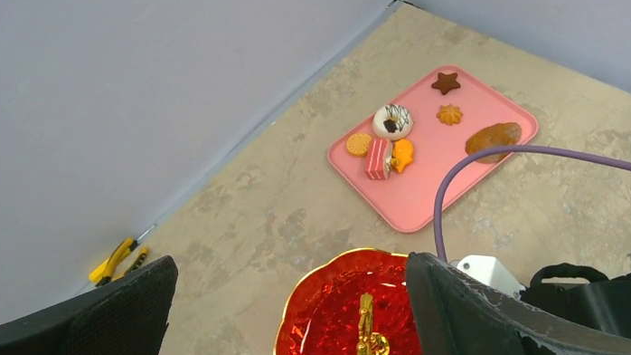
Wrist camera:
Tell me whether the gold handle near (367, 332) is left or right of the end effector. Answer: right
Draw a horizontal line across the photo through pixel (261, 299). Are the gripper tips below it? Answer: no
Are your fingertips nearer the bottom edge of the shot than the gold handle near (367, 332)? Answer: no
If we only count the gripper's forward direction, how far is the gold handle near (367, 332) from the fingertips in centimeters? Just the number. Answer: 5.2
